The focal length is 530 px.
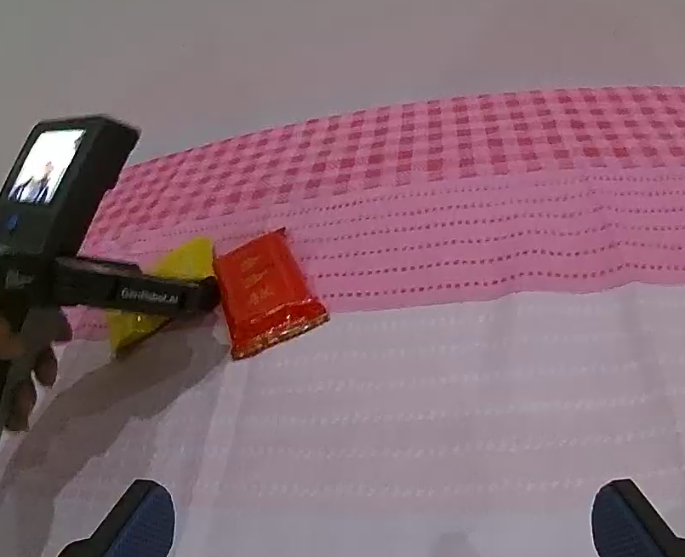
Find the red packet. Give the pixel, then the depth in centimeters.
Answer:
(271, 295), 32.5 centimeters

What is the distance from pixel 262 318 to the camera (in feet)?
1.030

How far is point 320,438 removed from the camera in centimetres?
25.0

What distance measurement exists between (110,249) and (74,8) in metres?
0.290

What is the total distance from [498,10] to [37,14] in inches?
19.94

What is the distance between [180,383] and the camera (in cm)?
30.5

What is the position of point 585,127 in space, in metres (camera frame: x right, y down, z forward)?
(0.206, -0.136, 0.406)

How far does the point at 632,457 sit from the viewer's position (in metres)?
0.194

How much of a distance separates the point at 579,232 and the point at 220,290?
23.8 cm

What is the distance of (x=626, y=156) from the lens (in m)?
0.362

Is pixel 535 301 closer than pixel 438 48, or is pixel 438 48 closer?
pixel 535 301

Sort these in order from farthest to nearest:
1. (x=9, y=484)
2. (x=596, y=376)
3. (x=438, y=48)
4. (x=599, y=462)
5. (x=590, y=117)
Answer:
(x=438, y=48) → (x=590, y=117) → (x=9, y=484) → (x=596, y=376) → (x=599, y=462)

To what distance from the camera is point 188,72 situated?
52.6cm

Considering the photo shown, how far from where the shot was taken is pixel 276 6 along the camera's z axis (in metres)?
0.468

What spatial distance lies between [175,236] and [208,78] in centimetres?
20.1

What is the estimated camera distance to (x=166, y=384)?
308 mm

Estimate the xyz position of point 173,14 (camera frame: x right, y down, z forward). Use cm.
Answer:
(-18.0, -28.0, 48.1)

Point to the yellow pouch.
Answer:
(181, 269)

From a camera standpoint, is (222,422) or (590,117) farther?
(590,117)
